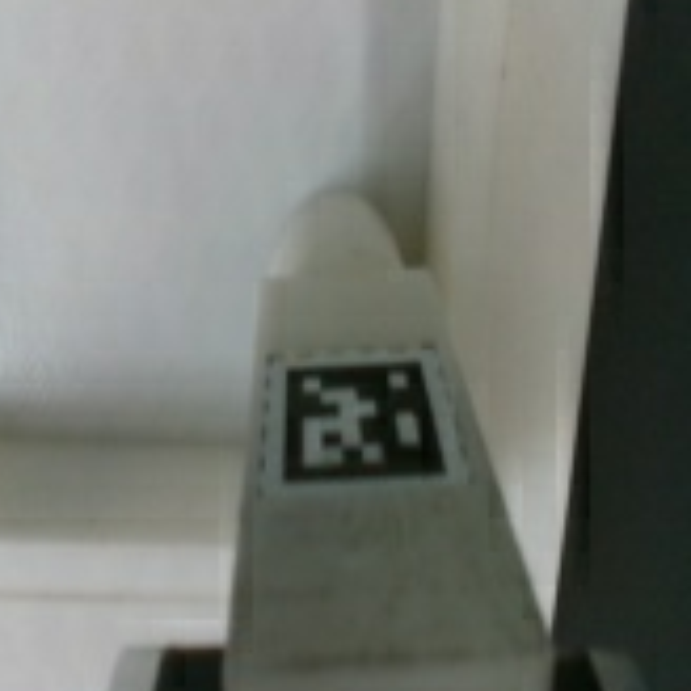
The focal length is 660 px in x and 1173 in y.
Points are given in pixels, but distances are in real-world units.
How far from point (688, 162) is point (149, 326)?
0.412 feet

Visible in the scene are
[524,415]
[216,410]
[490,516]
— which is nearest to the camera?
[490,516]

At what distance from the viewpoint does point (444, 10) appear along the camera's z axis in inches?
5.55

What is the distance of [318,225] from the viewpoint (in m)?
0.139

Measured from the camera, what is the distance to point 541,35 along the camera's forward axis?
119 mm

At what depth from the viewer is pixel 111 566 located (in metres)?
0.138

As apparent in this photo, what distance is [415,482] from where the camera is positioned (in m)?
0.074

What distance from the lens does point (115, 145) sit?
5.59 inches

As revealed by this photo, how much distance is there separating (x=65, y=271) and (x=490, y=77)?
9.4 cm

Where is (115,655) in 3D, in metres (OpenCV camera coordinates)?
(-0.049, 0.037, 0.140)

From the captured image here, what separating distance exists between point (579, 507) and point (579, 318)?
5.2 centimetres

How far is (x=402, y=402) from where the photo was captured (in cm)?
8.4

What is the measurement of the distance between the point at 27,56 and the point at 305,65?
5.8 centimetres

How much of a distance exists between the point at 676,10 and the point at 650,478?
0.065 m

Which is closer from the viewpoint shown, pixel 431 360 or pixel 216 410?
pixel 431 360

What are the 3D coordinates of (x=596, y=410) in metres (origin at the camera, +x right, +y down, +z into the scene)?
(0.062, 0.009, 0.167)

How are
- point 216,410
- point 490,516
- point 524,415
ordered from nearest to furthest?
point 490,516, point 524,415, point 216,410

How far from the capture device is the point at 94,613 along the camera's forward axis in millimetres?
139

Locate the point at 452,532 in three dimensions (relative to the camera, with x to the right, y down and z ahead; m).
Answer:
(0.011, 0.011, 0.070)

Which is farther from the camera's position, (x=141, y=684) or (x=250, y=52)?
(x=250, y=52)

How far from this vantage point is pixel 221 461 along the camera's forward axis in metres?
0.155

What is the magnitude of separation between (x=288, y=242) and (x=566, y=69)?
0.192 ft

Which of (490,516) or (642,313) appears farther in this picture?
(642,313)
